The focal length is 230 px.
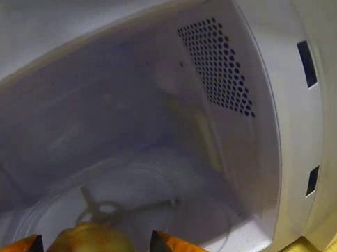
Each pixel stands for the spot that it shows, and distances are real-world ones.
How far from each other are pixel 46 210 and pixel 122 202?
4.06 inches

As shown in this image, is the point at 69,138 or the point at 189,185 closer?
the point at 189,185

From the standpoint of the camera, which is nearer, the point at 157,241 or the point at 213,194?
the point at 157,241

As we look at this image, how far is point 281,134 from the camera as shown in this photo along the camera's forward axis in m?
0.094

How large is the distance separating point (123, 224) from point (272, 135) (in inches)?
6.06

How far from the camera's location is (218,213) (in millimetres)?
170

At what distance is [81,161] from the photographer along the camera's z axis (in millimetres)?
277

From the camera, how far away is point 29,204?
0.785 feet

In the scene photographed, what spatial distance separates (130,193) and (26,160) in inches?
6.11

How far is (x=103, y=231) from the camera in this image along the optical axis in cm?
12.4

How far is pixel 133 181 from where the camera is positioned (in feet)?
0.774

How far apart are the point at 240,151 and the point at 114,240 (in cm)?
9.9

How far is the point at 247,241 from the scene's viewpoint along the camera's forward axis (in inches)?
5.46

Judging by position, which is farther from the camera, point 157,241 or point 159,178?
point 159,178

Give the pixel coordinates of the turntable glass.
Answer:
(130,194)

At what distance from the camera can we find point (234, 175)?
161 mm

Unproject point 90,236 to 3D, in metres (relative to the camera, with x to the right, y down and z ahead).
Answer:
(-0.044, 0.078, 0.118)

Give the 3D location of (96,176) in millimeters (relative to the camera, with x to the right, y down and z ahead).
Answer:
(-86, 71, 262)

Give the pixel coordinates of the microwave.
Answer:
[270,27]
